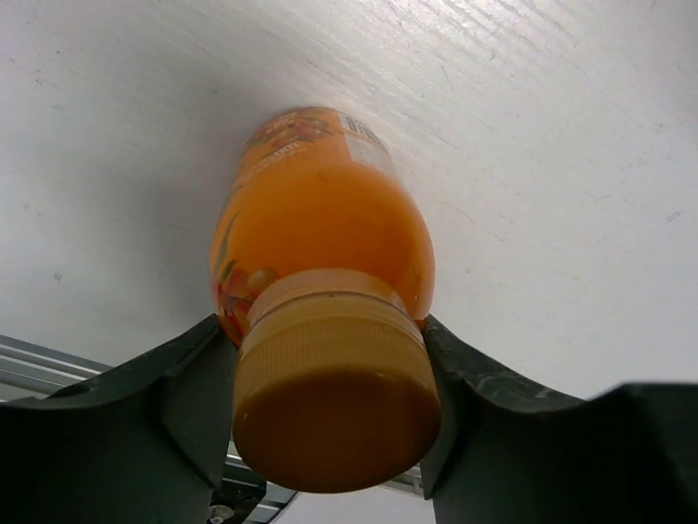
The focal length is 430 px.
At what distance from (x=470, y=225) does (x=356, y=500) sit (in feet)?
0.741

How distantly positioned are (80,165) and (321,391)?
0.464 ft

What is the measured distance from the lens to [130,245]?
182mm

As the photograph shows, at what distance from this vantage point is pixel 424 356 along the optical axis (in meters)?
0.089

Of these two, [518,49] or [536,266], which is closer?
[518,49]

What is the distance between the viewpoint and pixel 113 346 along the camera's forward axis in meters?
0.213

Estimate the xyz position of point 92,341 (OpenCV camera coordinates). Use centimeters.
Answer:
(-12.3, 3.7, 21.0)

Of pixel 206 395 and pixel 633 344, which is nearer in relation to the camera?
pixel 206 395

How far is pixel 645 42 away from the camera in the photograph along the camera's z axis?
0.502ft

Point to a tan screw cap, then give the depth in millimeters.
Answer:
(336, 393), 78 millimeters

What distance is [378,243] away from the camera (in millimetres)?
105

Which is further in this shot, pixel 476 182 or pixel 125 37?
pixel 476 182

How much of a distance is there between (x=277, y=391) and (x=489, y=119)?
0.136 m

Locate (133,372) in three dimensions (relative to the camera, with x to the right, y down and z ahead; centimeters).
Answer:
(-4.2, 2.1, 8.5)

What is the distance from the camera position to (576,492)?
4.7cm

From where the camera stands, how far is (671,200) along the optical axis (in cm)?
19.1

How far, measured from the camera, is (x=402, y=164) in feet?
0.564

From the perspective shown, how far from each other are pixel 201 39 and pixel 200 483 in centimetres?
13.4
